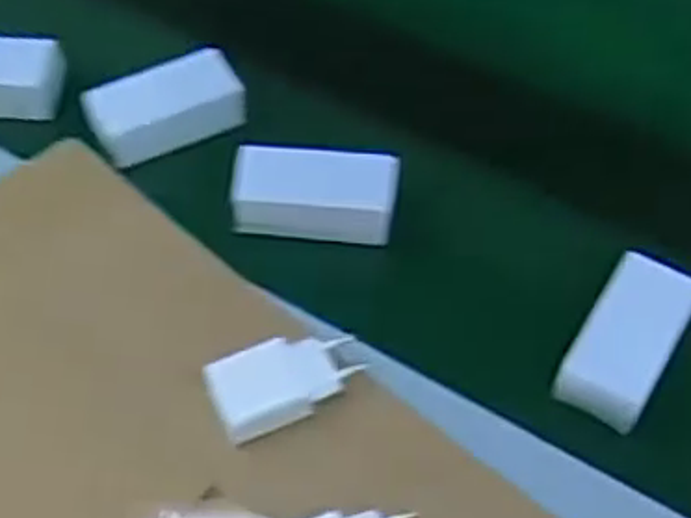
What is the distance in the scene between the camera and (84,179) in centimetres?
63.3

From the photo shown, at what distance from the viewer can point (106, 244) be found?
2.069 feet

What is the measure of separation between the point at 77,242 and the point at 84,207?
0.021m

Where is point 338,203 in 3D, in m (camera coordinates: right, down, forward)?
(-0.004, -0.032, 0.629)

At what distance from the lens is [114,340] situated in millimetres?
622

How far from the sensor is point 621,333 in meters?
0.586

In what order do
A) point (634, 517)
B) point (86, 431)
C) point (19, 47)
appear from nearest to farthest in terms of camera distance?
point (634, 517)
point (86, 431)
point (19, 47)

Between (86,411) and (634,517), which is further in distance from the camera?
(86,411)

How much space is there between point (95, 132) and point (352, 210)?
173mm

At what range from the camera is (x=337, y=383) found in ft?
1.813

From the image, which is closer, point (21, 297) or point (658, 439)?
point (21, 297)

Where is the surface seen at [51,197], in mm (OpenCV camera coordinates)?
(-174, -36, 631)

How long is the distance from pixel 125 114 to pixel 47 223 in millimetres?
88

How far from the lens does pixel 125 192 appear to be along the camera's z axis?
2.089ft

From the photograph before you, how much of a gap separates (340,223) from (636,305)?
16.9 cm

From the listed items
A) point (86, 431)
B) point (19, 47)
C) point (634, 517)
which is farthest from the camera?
point (19, 47)

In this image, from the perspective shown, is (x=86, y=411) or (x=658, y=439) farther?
(x=658, y=439)

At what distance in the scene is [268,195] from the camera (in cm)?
63.0

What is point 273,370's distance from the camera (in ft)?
1.786

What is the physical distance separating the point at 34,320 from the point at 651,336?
1.123 ft

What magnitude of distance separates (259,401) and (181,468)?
8.7 centimetres

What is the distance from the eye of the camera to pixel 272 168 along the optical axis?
0.641 metres

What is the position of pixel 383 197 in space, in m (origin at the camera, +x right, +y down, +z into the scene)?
(0.022, -0.035, 0.628)
